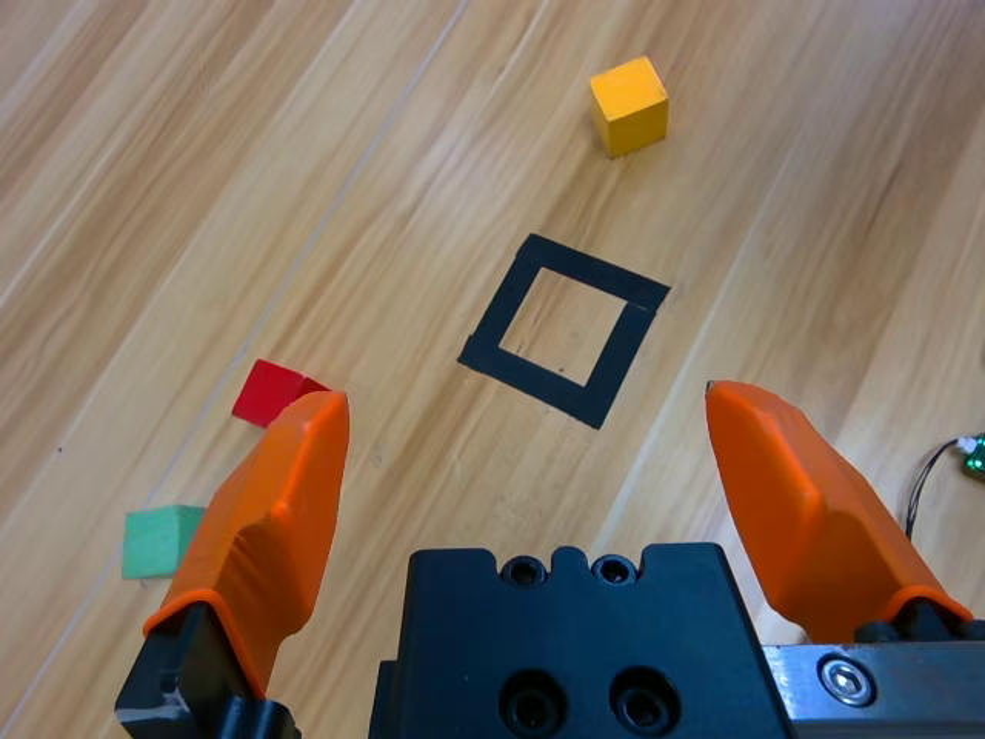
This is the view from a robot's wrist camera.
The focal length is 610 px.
The span of the yellow cube at (631,107) from edge to edge is 46 mm.
The yellow cube at (631,107) sits 380 mm from the camera.
